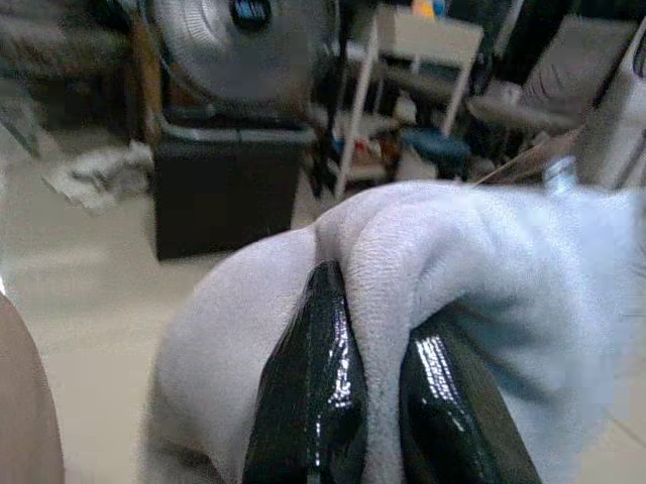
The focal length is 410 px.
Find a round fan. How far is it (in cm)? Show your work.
Pixel: (252, 54)
Endpoints: (164, 56), (330, 56)
Size in pixels = 330 - 164 = 166 px
True size: about 38.8 cm
Depth = focal length * true size / size in pixels = 410 * 38.8 / 166 = 95.8 cm
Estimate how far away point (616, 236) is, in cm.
12.8
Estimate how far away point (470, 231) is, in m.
0.078
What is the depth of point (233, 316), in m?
0.110
